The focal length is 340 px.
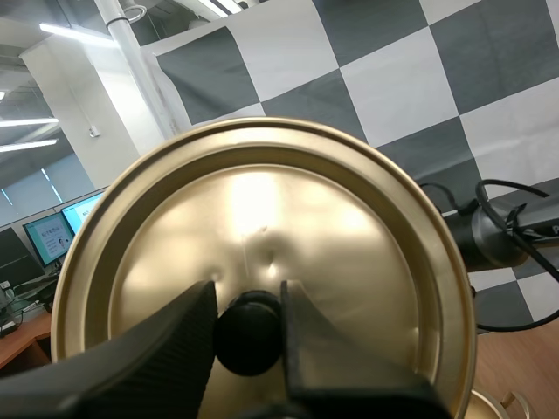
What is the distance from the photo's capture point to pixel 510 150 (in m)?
0.569

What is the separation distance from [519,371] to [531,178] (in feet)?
1.026

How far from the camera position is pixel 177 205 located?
15.7 cm

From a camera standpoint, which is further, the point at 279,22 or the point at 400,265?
the point at 279,22

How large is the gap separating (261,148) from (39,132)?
561.7cm

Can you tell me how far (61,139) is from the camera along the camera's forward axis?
4.527m

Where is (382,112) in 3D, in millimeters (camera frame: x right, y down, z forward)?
(172, -172, 604)

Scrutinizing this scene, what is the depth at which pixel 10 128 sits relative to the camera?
458.8cm

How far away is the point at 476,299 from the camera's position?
2.035ft

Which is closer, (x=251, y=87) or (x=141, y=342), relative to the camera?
(x=141, y=342)

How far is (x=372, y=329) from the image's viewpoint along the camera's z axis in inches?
5.62

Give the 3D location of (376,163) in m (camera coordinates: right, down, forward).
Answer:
(0.039, -0.020, 0.148)

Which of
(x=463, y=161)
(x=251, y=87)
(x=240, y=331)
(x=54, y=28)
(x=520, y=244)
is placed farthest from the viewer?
(x=54, y=28)

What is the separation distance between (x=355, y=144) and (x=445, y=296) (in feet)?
0.239

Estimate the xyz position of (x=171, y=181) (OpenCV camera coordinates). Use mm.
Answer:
(-52, -13, 154)

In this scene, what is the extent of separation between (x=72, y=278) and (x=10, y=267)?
10.276 feet

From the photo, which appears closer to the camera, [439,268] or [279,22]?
[439,268]

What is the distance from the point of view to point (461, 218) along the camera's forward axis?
14.83 inches

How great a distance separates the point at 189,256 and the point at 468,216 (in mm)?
326

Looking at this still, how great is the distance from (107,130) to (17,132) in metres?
1.597

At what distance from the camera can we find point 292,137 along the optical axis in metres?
0.151

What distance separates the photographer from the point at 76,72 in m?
4.004

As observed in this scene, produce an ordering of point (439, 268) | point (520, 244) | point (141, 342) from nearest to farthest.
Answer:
point (141, 342), point (439, 268), point (520, 244)
